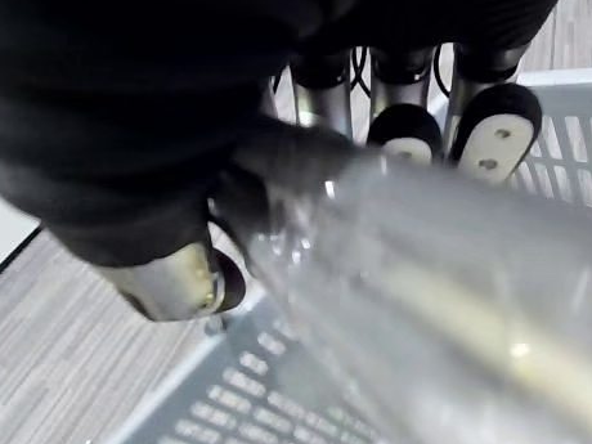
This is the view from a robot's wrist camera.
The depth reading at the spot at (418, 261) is 70 millimeters.
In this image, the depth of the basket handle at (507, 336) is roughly 62 millimeters.
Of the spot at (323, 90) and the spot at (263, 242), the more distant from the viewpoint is the spot at (323, 90).
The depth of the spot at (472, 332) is 64 millimeters.
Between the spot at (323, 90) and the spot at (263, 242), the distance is 51 millimeters.
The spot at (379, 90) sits 116 millimeters from the camera.
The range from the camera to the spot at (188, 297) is 96 millimeters.
